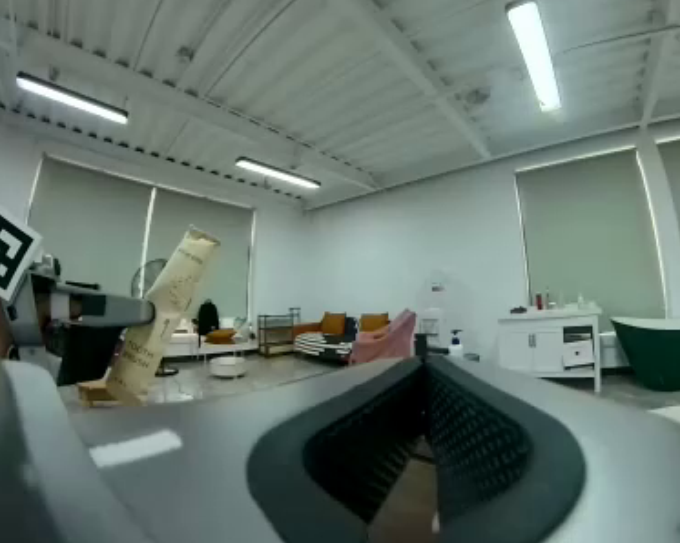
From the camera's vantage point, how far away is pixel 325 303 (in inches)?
206.98

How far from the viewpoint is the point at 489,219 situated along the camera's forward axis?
10.225 feet

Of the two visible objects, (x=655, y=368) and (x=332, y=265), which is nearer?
(x=655, y=368)

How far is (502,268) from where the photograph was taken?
9.783 feet

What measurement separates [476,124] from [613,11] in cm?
185.9

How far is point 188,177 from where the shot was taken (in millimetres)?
4573

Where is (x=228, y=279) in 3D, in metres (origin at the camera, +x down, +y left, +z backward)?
(0.176, 2.047, -5.275)

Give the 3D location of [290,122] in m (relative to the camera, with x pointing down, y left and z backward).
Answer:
(-1.685, 0.653, -3.033)

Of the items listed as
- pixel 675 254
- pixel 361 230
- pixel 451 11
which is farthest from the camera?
pixel 361 230

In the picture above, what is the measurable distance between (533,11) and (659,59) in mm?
1425

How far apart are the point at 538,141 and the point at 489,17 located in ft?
6.169

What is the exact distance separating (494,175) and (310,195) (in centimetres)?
367.6

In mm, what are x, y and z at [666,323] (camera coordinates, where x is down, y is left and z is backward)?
(636, -2779, -1350)

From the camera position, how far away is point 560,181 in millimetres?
2478

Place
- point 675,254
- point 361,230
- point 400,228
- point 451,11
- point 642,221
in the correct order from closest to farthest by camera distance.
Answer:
point 451,11 → point 675,254 → point 642,221 → point 400,228 → point 361,230

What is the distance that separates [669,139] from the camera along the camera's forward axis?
55.36 inches

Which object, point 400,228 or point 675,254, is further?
point 400,228

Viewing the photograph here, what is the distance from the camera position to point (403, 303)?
13.162 feet

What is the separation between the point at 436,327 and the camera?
3257 mm

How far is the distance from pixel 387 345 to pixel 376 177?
271.7 cm

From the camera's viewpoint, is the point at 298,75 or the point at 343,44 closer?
the point at 343,44

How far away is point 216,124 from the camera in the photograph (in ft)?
9.236

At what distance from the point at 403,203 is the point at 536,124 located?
226.5cm
